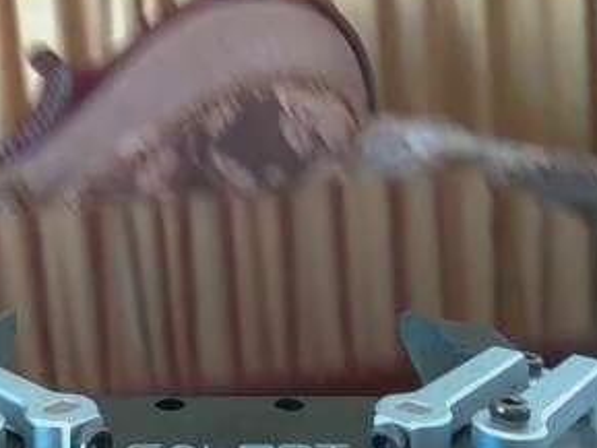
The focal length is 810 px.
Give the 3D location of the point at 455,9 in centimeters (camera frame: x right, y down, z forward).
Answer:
(49.7, -69.2, 263.8)

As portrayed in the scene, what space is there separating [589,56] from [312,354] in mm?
2545

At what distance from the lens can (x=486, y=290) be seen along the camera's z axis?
524mm

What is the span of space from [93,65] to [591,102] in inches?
65.49

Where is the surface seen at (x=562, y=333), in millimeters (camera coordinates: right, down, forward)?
(135, 55, 453)

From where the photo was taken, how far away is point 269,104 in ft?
5.688

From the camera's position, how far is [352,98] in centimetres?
184.9

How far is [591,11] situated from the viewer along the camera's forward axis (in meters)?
2.699

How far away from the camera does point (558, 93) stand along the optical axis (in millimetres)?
2766

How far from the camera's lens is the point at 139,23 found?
2.397 meters

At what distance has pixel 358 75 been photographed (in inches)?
79.38

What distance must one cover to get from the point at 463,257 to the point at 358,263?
2.88 inches

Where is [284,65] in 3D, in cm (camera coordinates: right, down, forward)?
(-3.6, -37.8, 191.2)

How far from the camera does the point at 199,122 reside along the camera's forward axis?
1722mm

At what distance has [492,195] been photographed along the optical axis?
751 mm

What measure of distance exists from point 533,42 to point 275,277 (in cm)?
238.6
